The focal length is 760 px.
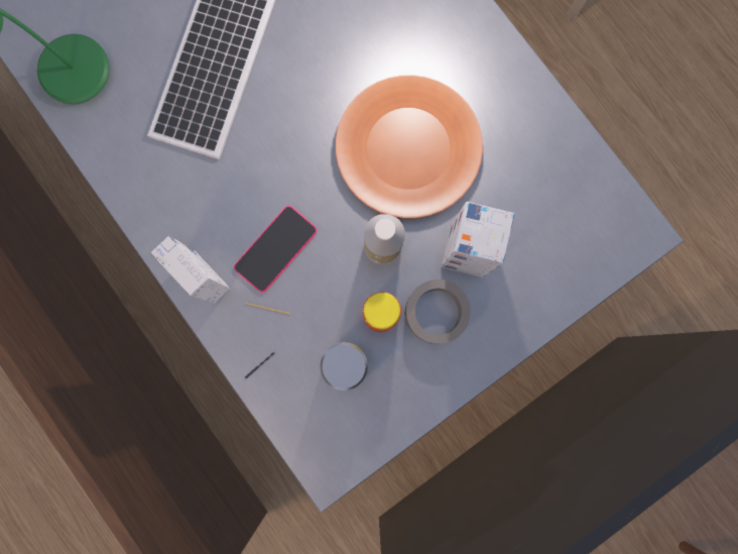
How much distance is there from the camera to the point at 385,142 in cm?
131.6

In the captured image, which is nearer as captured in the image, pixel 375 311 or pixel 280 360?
pixel 375 311

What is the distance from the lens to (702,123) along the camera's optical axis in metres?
2.088

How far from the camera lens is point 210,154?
1.305 m

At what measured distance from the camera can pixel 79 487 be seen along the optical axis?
1.991 meters

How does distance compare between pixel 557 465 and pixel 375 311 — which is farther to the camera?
pixel 557 465

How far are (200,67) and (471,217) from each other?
56.5 centimetres

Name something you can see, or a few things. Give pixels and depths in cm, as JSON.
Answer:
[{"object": "jar", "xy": [381, 312], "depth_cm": 117.0}, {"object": "keyboard", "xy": [216, 58], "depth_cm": 131.8}, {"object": "phone", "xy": [275, 248], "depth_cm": 129.4}, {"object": "plate", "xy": [408, 145], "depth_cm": 131.6}]

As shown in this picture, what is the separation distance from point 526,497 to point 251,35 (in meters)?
0.925

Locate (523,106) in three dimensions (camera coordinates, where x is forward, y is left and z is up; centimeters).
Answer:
(132.7, -26.9, 29.7)

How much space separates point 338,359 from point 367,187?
1.017 feet

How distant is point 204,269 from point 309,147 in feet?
0.996

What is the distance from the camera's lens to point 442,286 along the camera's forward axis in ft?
4.093

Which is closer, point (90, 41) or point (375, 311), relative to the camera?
point (375, 311)

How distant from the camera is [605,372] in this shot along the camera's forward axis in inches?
68.89

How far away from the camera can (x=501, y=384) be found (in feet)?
6.620

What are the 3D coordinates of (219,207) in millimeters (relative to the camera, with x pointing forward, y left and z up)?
(1309, 258, 120)

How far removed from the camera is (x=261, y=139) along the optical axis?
4.334ft
